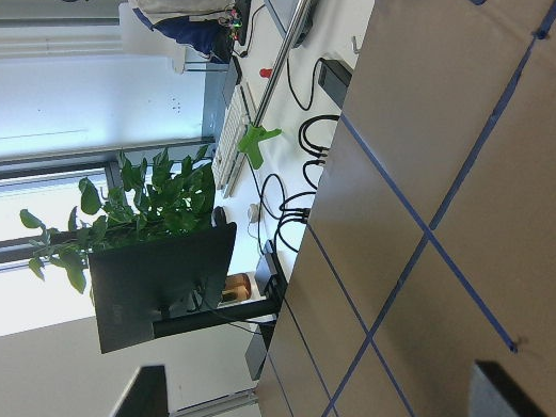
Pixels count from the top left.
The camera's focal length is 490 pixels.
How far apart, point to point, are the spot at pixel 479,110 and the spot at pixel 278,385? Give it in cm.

94.7

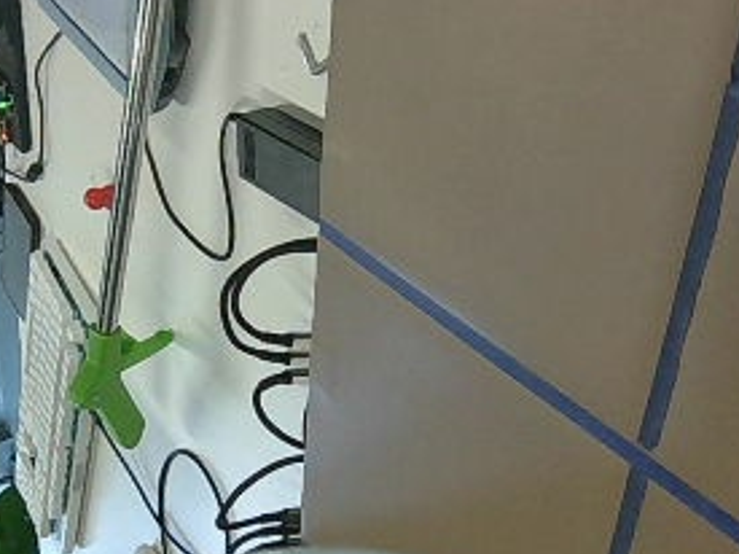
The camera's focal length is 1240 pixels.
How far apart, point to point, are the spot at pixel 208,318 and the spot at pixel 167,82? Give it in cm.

19.4

